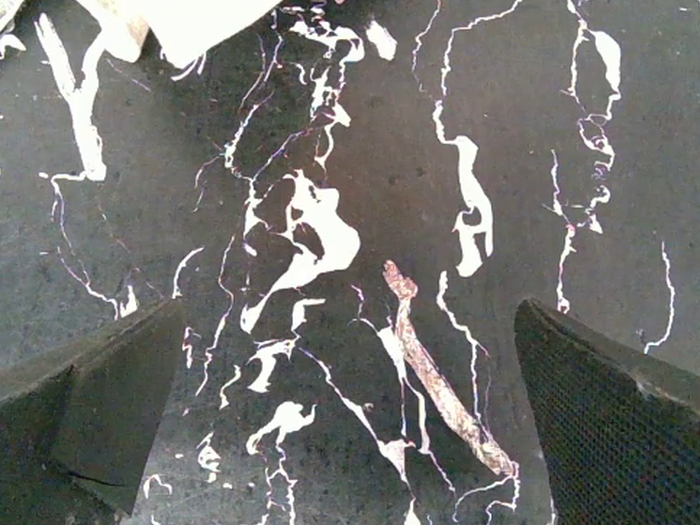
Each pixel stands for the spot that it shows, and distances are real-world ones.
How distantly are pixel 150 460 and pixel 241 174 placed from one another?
0.098 metres

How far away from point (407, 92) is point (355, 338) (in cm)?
9.4

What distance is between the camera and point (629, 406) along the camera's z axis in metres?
0.089

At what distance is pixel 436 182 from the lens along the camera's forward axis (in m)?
0.199

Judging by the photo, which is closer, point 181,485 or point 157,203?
point 181,485

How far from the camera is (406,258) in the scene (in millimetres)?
191

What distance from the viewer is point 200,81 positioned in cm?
21.4

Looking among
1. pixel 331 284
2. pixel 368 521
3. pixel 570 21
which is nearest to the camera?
pixel 368 521

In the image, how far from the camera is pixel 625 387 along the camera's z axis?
0.091m

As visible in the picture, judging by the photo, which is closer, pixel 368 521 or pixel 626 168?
pixel 368 521

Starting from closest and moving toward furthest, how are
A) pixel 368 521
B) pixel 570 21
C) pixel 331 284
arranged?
pixel 368 521
pixel 331 284
pixel 570 21

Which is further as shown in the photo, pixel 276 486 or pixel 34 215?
pixel 34 215

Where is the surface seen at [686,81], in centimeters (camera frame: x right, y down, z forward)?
(12.8, -6.9, 20.9)

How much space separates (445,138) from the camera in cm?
20.4

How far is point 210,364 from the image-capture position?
0.183 m

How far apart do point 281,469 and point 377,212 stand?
0.088 metres

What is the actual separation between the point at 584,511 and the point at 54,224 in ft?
0.601

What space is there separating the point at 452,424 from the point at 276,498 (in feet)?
0.188

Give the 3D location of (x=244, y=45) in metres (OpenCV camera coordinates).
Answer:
(-0.041, -0.085, 0.218)

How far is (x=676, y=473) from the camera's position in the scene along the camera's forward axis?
7.6cm

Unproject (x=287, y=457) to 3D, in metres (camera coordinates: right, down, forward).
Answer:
(-0.019, 0.059, 0.175)

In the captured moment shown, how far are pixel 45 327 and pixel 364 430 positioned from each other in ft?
0.358

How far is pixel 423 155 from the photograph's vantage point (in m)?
0.202
